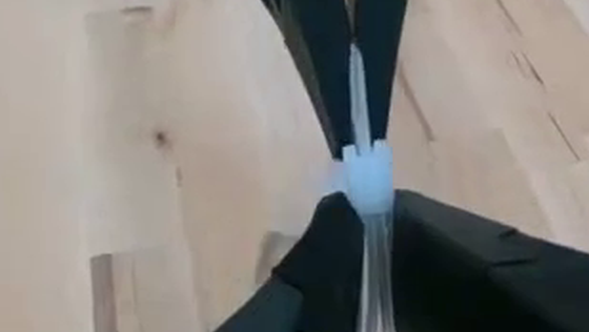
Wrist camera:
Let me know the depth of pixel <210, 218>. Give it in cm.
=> 29.5 centimeters
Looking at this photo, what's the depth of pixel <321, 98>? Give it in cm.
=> 11.5 centimeters
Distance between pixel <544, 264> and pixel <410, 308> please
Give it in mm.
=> 27 millimeters
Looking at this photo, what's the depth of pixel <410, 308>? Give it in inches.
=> 3.5 inches
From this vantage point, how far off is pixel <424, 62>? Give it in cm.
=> 35.6 centimeters
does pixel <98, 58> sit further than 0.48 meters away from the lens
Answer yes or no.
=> No
